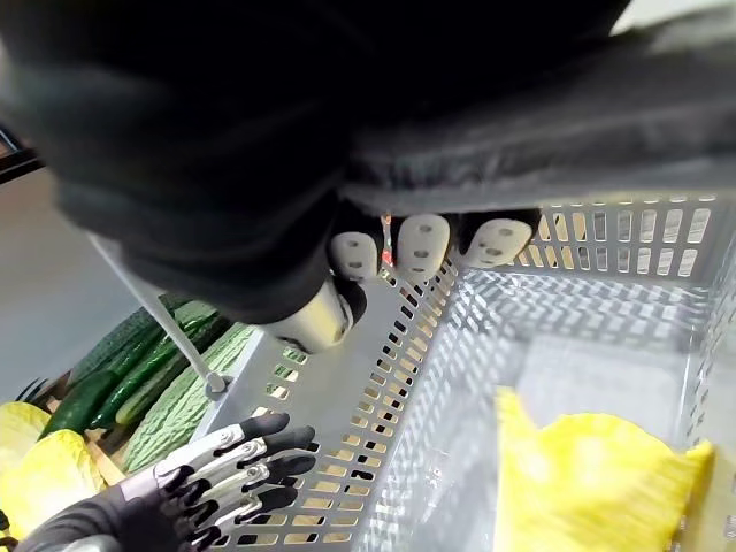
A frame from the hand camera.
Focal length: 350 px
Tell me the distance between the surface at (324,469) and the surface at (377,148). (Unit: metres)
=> Approximately 0.271 meters
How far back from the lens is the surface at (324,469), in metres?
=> Approximately 0.275 meters
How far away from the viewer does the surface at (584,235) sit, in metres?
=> Approximately 0.296 meters
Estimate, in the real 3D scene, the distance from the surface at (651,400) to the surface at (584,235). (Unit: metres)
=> Approximately 0.137 meters
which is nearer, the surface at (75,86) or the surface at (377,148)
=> The surface at (75,86)
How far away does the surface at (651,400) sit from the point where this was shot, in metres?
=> Approximately 0.257 meters
